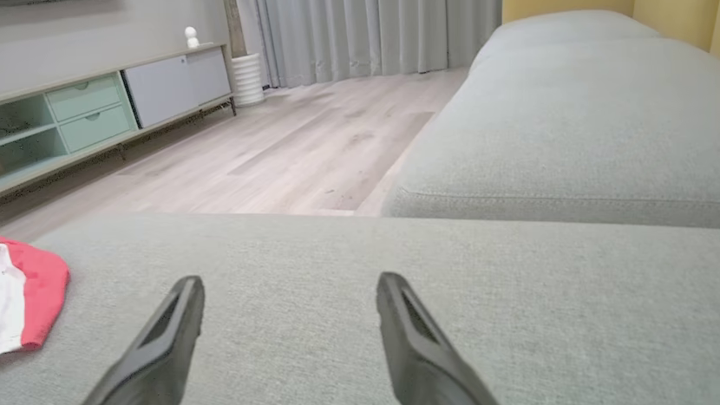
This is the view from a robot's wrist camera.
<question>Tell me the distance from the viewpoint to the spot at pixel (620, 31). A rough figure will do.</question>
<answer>~1.53m</answer>
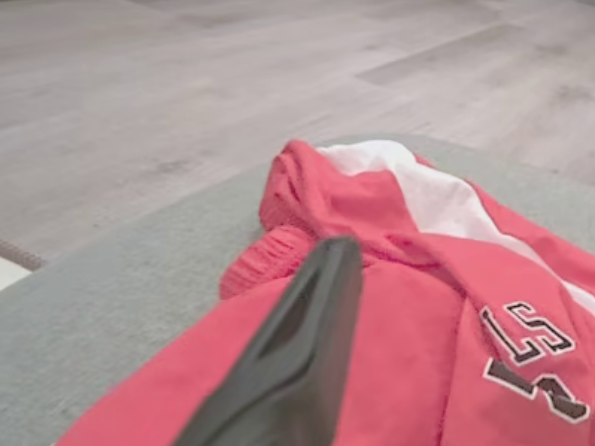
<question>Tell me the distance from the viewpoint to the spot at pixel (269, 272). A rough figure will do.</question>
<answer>~0.29m</answer>
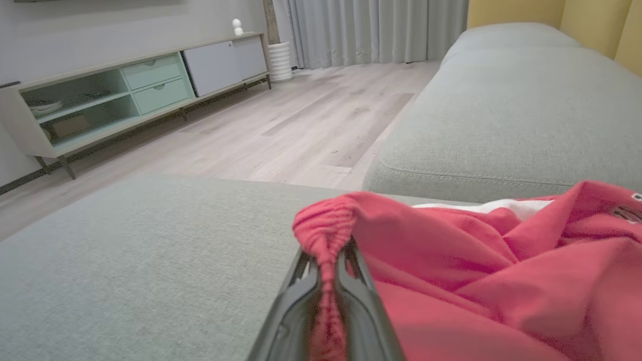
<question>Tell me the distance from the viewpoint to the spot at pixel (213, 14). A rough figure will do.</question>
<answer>~2.76m</answer>
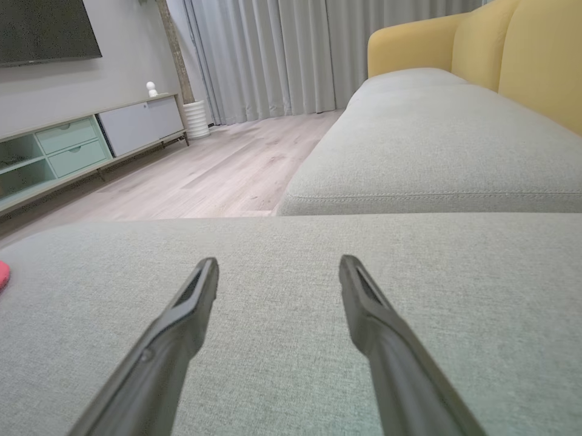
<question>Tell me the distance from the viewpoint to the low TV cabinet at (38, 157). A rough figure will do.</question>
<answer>~1.71m</answer>
